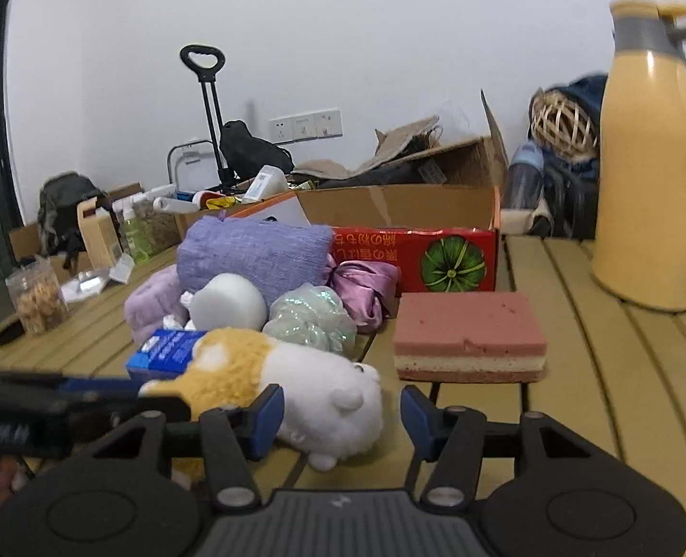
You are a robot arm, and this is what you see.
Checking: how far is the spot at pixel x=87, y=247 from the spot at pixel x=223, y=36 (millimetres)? 942
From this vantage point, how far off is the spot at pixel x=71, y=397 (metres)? 0.098
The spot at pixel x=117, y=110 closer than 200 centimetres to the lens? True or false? true
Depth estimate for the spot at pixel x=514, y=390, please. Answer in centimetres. 20.1
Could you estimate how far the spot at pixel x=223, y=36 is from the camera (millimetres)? 1042
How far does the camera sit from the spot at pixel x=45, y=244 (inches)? 42.8
